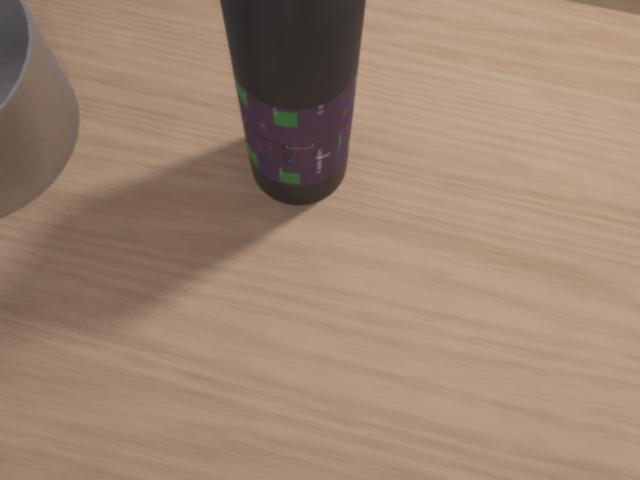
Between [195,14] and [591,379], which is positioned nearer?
[591,379]

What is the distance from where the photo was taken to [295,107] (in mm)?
417

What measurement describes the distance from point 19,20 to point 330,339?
0.393m

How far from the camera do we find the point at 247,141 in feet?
1.675

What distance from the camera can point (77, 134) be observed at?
23.02 inches

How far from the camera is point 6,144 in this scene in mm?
488

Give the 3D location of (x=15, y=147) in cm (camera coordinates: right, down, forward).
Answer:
(-24.0, -7.3, 49.9)

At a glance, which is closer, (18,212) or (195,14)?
(18,212)

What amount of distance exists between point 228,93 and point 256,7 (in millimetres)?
269

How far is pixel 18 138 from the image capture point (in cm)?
49.6

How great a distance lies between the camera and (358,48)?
1.329 feet

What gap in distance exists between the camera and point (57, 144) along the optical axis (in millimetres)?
550

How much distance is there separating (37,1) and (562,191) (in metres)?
0.547

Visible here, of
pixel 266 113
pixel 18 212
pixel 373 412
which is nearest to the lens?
pixel 266 113

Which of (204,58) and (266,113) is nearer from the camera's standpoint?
(266,113)

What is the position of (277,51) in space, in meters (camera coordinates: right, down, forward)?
(-0.024, -0.108, 0.364)

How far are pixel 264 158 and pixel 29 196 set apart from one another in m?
0.219

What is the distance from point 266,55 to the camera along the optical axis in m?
0.371

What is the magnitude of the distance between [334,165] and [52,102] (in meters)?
0.240

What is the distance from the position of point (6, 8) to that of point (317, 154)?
0.315 m

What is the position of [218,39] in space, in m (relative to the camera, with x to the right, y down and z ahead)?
(-0.101, -0.199, 0.628)

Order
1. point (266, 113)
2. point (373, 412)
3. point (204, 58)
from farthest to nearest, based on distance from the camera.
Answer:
point (204, 58), point (373, 412), point (266, 113)

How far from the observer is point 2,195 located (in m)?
0.529
